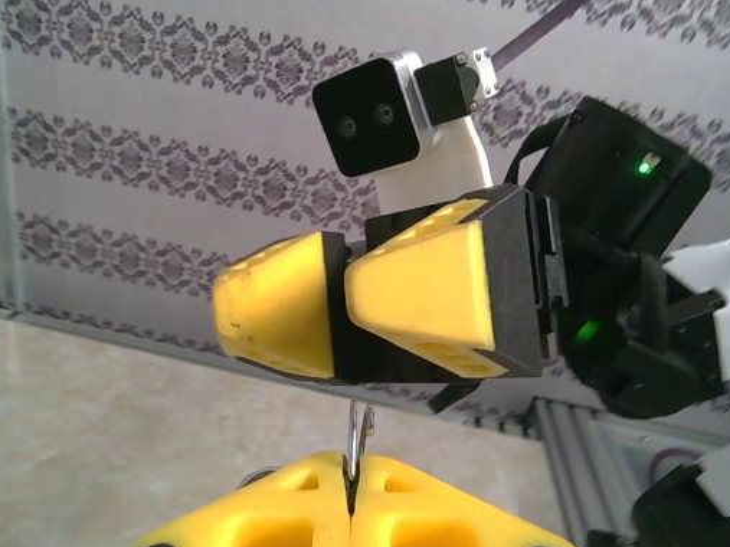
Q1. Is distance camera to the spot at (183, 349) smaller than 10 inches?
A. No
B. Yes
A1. A

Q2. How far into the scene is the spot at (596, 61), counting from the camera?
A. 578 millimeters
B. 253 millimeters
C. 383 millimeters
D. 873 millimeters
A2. A

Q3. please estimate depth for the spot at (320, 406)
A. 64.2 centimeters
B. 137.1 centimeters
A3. A

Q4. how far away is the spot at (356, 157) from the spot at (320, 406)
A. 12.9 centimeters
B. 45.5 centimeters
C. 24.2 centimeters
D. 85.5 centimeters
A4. B

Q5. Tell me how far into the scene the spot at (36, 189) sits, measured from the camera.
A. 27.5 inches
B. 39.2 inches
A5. A

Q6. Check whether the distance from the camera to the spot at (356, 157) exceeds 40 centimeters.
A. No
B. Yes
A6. A

